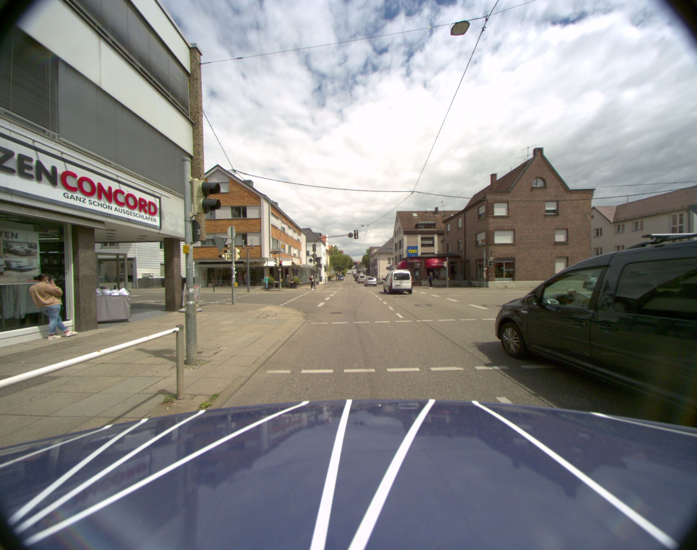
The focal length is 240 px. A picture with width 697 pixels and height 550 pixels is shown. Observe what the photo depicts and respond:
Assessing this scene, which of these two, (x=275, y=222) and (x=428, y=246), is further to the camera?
(x=428, y=246)

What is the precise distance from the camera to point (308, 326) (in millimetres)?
8478

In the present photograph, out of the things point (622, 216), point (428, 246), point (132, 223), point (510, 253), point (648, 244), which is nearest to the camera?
point (132, 223)

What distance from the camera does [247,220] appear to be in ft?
82.3

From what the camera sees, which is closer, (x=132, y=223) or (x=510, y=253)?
(x=132, y=223)

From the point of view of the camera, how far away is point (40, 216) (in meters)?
5.22

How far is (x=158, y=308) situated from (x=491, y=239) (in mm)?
28279

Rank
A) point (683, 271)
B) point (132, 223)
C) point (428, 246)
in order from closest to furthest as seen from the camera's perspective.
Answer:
point (683, 271), point (132, 223), point (428, 246)

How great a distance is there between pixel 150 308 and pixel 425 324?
481 inches

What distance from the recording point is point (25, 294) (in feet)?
17.2

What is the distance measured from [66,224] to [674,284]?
10.3m

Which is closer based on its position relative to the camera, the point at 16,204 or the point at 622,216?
the point at 16,204

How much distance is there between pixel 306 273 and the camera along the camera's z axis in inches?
1592

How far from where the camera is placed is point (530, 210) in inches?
1003

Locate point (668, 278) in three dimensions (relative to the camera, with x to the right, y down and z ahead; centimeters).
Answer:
(307, 0, 236)

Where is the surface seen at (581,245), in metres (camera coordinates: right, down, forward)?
(24.07, -3.35, 25.40)

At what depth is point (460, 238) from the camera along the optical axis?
3264cm

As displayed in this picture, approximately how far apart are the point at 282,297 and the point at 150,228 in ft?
34.2

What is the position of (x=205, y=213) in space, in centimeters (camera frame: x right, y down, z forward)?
(-236, -105, 399)

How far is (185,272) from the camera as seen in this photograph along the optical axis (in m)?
4.01

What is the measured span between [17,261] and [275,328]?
575 cm

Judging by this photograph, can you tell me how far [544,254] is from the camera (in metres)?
25.6

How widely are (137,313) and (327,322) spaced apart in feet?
25.7
